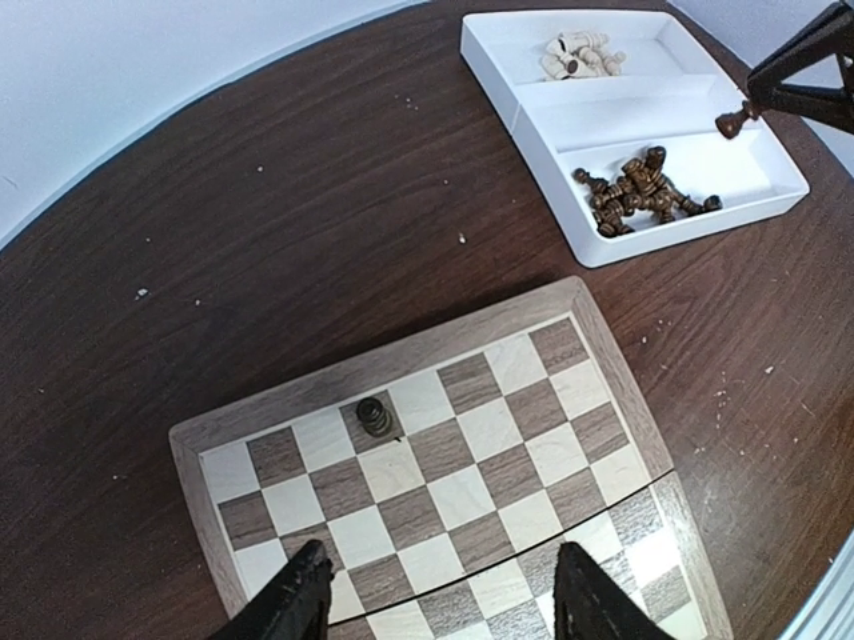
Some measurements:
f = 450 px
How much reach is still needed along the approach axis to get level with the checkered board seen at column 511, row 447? Roughly 14.0 cm ahead of the tips.
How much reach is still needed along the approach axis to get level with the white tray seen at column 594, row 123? Roughly 34.7 cm ahead of the tips.
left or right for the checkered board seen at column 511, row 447 Right, judging by the image.
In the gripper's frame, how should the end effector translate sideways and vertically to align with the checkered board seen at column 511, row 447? It's 3.9 cm to the right and 7.7 cm down.
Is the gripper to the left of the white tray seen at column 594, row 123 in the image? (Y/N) Y
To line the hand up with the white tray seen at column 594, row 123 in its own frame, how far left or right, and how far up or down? The in-plane displacement from the gripper axis to the white tray seen at column 594, row 123 amounts to 13.6 cm to the right and 11.1 cm up.
